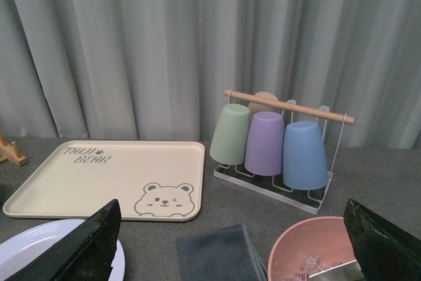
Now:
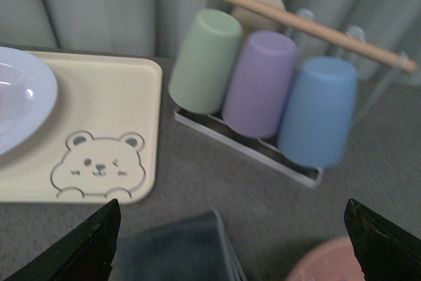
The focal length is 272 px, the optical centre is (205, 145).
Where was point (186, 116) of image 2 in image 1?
[221, 172]
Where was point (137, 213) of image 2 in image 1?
[189, 227]
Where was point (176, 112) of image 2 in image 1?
[215, 170]
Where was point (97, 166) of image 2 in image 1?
[163, 201]
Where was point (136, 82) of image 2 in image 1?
[187, 155]
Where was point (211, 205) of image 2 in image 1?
[239, 223]
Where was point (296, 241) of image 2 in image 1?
hidden
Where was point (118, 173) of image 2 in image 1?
[176, 205]
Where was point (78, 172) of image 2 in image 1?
[151, 205]
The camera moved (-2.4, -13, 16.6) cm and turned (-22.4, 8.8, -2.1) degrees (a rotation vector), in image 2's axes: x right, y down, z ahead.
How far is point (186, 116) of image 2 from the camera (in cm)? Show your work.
Match in image 1: (221, 172)
Lens distortion: small
Corrected for the turn = (221, 172) rotated by (22.4, -8.8, 2.1) degrees = (179, 63)
Disparity in y = 63 − 116 = -53 px
Pixels from centre = 63 − 145 = -82 px
Depth = (focal length × move down − pixels from centre × move ahead) / disparity = (272 × (-13) − (-82) × 16.6) / (-53) = (-3536 − (-1361.2)) / (-53) = -2174.8 / (-53) = 41.0 cm
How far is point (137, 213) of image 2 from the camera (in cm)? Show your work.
Match in image 1: (189, 227)
Lens distortion: small
Corrected for the turn = (189, 227) rotated by (22.4, -8.8, 2.1) degrees = (146, 117)
Disparity in y = 117 − 213 = -96 px
Pixels from centre = 117 − 145 = -28 px
Depth = (focal length × move down − pixels from centre × move ahead) / disparity = (272 × (-13) − (-28) × 16.6) / (-96) = (-3536 − (-464.8)) / (-96) = -3071.2 / (-96) = 32.0 cm
